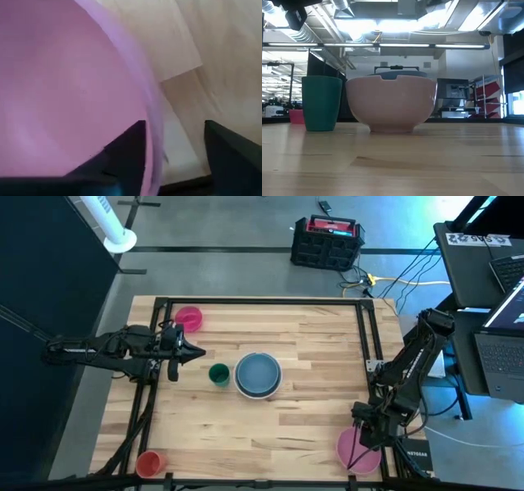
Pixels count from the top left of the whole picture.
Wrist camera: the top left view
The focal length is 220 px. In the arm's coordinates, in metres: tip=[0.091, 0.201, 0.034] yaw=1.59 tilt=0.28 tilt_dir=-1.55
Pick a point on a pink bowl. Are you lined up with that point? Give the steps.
Pink bowl: at (25, 86)
Going straight down, the gripper lands at: (191, 95)
Gap right in the image ≈ -0.106 m
Gap up in the image ≈ 0.007 m
Image right, in the arm's axes = (cos(yaw), sin(yaw)) = (cos(1.59), sin(1.59)) = (-0.019, 1.000)
Image up, in the arm's axes = (-sin(yaw), cos(yaw)) = (-1.000, -0.019)
Move = gap right × image right + gap up × image up = -0.106 × (-0.019, 1.000) + 0.007 × (-1.000, -0.019) = (-0.005, -0.106) m
Goal = tip + move = (0.091, 0.201) + (-0.005, -0.106) = (0.086, 0.095) m
Distance to move = √((-0.005)² + (-0.106)²) = 0.106 m
Lined up (within 0.02 m)? 0.106 ≥ 0.02, so no
